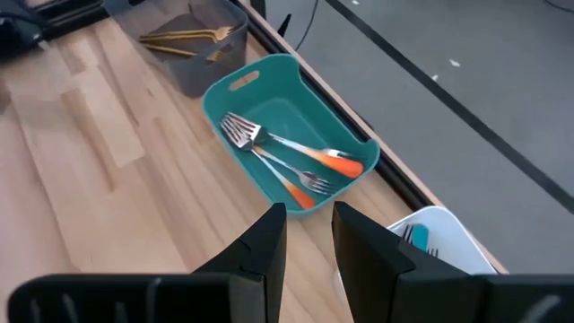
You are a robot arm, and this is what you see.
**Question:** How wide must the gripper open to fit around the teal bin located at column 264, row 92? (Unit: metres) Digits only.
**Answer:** 0.144

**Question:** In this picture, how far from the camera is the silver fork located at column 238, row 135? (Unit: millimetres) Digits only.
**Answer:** 413

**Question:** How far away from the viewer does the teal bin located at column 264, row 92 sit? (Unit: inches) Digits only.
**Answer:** 17.0

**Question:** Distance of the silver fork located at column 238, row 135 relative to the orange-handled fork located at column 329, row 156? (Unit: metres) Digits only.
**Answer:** 0.133

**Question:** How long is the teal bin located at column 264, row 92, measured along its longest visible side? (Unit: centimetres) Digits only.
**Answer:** 21.0

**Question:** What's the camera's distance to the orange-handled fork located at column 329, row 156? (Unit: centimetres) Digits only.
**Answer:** 37.3

